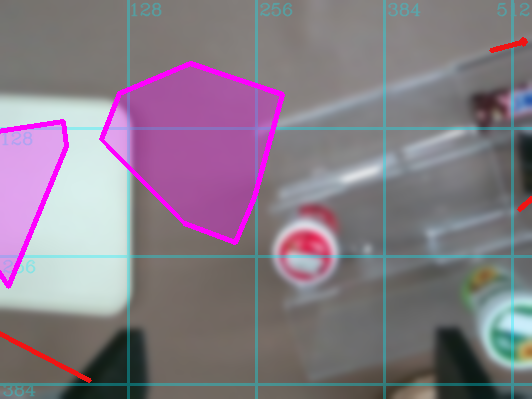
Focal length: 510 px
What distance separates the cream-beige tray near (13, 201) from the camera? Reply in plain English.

Looking through the camera, the cream-beige tray near (13, 201) is about 66 centimetres away.

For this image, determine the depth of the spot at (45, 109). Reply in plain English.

The estimated depth of the spot at (45, 109) from the camera is 63 centimetres.

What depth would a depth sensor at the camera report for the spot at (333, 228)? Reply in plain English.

The spot at (333, 228) appears at a camera distance of 45 centimetres.

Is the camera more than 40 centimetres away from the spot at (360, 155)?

yes

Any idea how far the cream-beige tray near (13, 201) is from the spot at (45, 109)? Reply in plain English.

Measured point to point, the cream-beige tray near (13, 201) and the spot at (45, 109) are 12 centimetres apart.

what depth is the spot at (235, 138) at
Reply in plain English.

Seen from the camera, the spot at (235, 138) lies at a depth of 59 centimetres.

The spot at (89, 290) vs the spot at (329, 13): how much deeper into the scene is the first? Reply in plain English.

From the viewpoint, the spot at (89, 290) is farther than the spot at (329, 13) by approximately 12 centimetres.

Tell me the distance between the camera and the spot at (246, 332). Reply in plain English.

From the viewpoint of this photo, the spot at (246, 332) is 64 centimetres away.

